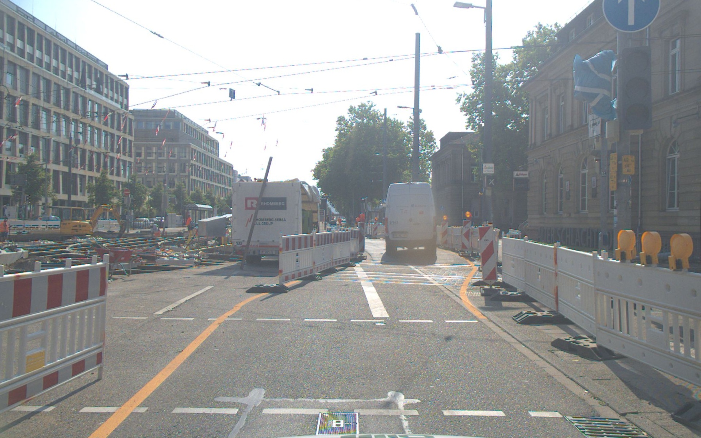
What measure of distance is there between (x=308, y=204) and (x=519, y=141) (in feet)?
136

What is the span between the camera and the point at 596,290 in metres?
7.22

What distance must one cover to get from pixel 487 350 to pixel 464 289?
559cm

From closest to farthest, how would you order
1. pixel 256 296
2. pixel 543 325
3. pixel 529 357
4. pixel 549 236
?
pixel 529 357
pixel 543 325
pixel 256 296
pixel 549 236

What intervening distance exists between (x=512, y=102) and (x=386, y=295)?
50639 mm

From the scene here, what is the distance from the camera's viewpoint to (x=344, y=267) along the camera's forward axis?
1748 centimetres

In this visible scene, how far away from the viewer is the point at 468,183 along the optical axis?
68228 millimetres

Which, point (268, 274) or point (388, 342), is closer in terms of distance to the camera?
point (388, 342)

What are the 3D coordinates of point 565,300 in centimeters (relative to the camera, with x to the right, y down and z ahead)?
(298, 116, 839)

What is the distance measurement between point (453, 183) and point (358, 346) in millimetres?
62397

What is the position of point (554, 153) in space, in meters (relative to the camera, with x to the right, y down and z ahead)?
(11.66, -3.46, 34.75)

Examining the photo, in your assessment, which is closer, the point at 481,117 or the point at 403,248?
the point at 403,248

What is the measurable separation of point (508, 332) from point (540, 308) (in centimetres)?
206

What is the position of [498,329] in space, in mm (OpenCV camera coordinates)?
(1936, 1485, 8018)

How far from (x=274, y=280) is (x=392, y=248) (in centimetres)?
970

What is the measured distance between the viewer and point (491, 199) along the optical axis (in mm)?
68390

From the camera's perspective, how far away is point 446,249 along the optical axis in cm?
2525

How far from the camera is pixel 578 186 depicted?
1226 inches

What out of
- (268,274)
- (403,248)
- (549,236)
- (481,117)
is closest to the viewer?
(268,274)

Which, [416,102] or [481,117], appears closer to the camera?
[416,102]

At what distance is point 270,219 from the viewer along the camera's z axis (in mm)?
17465

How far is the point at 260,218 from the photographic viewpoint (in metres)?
17.2

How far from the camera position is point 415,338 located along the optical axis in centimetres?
738
